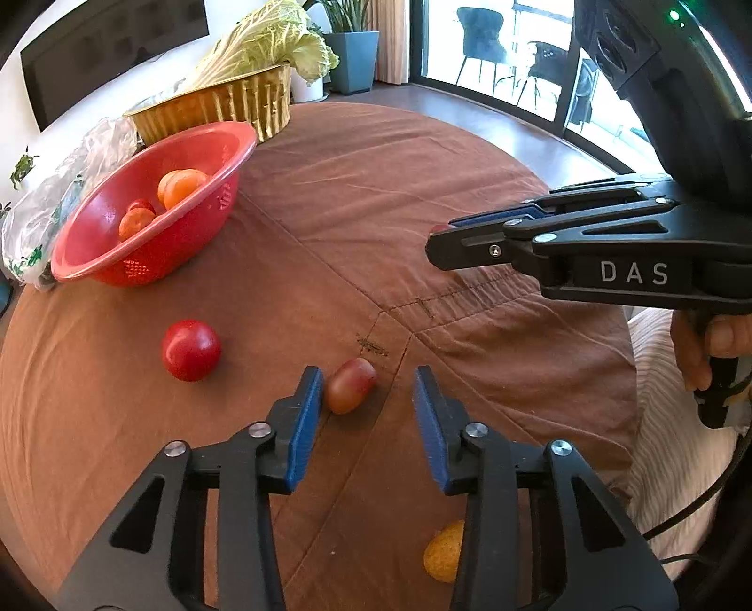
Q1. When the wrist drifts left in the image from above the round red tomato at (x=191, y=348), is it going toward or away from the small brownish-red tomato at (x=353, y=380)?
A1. Away from

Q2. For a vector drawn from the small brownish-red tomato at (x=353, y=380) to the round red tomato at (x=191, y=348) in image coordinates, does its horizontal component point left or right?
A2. Left

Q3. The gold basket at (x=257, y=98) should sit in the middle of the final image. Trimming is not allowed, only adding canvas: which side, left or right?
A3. Left

